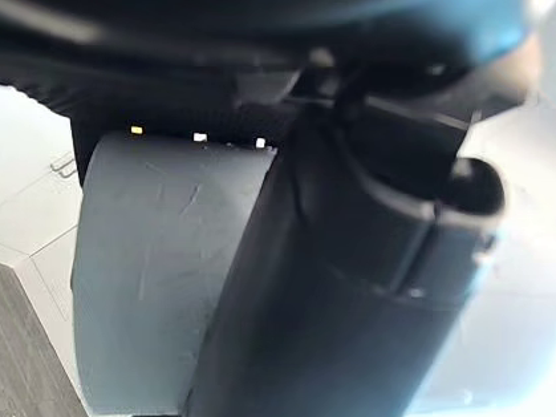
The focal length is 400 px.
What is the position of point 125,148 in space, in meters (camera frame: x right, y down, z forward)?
(-0.033, -0.013, 0.086)

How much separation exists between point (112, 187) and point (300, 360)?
0.169 ft

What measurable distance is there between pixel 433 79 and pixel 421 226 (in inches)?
0.74

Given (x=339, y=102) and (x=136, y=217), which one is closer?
(x=339, y=102)

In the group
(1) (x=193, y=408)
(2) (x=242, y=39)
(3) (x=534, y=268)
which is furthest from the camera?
(3) (x=534, y=268)

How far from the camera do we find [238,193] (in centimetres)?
8.5

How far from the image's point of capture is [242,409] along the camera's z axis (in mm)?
64

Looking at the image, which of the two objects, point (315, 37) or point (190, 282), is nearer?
point (315, 37)

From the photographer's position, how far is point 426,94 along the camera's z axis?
0.177ft

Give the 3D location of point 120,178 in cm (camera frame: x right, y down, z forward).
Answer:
(-3.3, -0.6, 8.2)

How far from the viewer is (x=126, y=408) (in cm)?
7.9

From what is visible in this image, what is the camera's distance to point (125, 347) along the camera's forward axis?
0.250ft

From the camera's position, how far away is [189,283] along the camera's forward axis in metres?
0.078

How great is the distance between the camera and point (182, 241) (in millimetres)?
80

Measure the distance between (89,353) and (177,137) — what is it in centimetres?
5.0

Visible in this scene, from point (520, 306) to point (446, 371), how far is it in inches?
0.96

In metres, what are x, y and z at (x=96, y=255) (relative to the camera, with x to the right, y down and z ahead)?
(-0.037, 0.009, 0.077)

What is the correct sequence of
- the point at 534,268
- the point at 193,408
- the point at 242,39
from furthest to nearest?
the point at 534,268
the point at 193,408
the point at 242,39

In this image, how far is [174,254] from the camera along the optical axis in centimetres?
7.9

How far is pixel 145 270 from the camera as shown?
3.05 inches

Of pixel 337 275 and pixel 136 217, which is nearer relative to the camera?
pixel 337 275

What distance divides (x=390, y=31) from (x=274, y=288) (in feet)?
0.116
